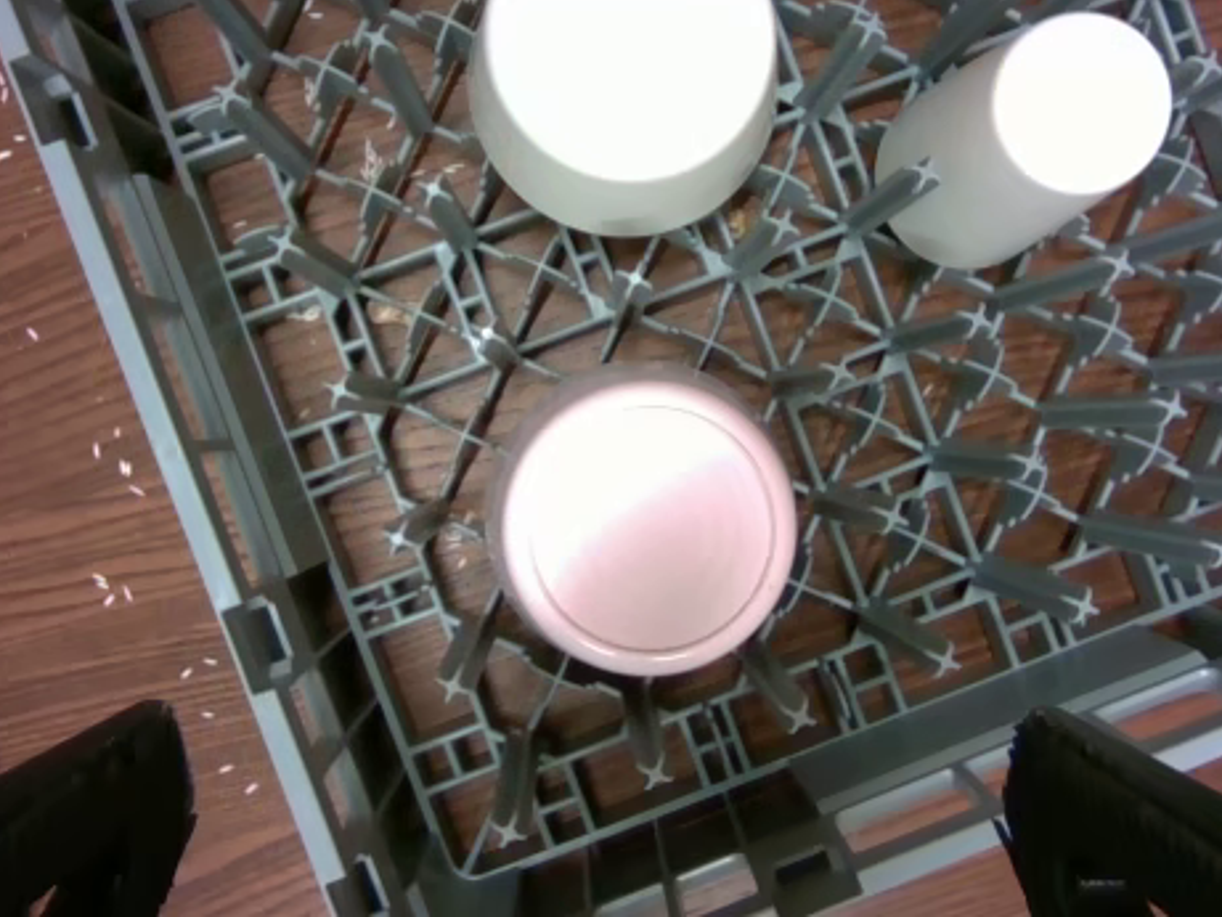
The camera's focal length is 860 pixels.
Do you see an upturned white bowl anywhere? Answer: Yes.
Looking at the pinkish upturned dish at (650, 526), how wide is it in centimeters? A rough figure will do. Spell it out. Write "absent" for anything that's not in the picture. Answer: Ten centimetres.
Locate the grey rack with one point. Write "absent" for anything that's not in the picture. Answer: (284, 624)
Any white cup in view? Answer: Yes.
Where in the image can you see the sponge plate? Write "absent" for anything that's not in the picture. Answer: absent
